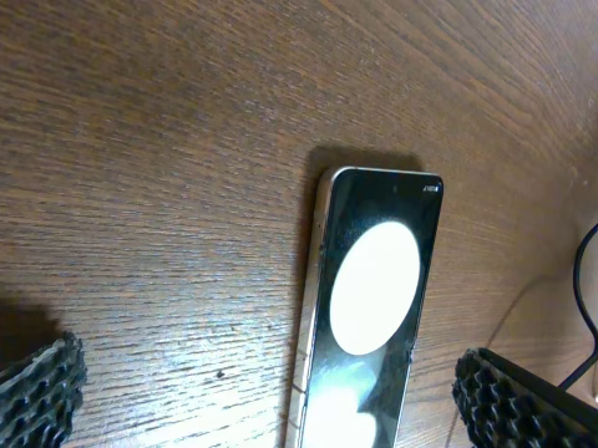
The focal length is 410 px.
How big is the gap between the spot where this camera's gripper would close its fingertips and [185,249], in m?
0.043

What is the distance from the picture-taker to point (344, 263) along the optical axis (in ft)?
0.488

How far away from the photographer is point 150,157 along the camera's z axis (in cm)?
10.3

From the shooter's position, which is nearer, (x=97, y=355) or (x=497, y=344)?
(x=97, y=355)

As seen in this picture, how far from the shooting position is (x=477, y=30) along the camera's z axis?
19.6cm

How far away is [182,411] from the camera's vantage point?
12.5 cm

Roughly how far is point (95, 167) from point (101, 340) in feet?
0.148

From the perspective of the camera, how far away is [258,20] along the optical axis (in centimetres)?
11.6

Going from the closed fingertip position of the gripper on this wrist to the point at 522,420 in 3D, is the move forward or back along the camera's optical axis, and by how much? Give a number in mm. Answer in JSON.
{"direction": "back", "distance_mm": 17}

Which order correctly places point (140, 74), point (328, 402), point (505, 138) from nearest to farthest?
point (140, 74), point (328, 402), point (505, 138)

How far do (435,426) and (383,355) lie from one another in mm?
109

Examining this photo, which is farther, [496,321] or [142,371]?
[496,321]

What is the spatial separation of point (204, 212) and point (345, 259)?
2.25 inches

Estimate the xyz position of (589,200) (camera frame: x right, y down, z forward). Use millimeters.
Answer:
(260, -21, 372)

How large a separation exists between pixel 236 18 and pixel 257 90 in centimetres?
2.0

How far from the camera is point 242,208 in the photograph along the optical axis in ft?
0.410

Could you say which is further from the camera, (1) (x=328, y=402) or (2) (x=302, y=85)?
(1) (x=328, y=402)

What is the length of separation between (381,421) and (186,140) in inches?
6.14

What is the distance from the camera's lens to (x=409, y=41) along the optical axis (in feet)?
0.535

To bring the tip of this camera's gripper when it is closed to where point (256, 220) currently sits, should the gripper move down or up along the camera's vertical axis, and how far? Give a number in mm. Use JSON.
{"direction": "up", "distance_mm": 35}

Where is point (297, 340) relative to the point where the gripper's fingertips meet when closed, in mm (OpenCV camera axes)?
(5, 10, 58)

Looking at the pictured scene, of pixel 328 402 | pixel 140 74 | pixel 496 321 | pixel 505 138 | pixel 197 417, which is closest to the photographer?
pixel 140 74

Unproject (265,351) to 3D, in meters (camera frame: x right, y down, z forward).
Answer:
(-0.012, 0.045, 0.143)

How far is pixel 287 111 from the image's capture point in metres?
0.129

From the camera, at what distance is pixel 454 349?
24.6 cm

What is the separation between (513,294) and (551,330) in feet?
0.383

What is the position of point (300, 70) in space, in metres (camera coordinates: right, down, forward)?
(0.000, -0.049, 0.130)
